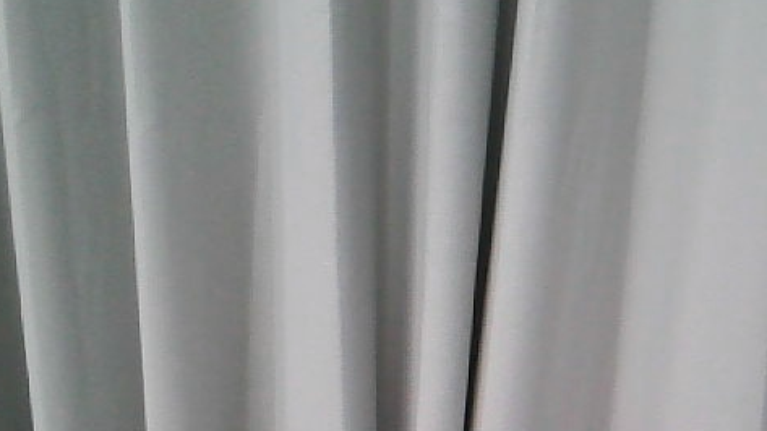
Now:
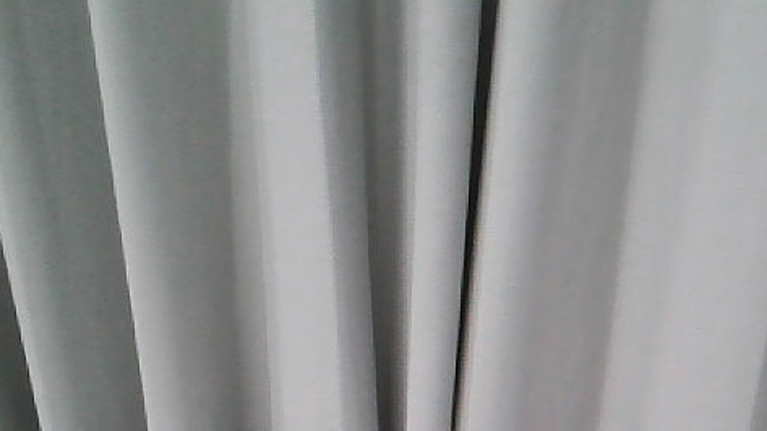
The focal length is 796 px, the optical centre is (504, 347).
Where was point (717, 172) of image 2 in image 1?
[701, 324]
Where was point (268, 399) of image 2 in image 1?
out of view
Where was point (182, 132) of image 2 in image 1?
[206, 290]
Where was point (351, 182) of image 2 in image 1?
[360, 335]
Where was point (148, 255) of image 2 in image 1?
[166, 403]
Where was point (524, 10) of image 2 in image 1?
[520, 185]
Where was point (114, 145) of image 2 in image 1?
[143, 303]
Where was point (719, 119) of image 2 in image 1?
[700, 277]
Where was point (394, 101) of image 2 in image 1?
[402, 261]
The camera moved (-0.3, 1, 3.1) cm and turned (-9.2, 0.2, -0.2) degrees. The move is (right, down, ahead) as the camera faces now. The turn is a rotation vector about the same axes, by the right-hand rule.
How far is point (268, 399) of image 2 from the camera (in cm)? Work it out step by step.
In image 1: out of view, so can't triangulate
Depth by eye ≈ 65.2 cm
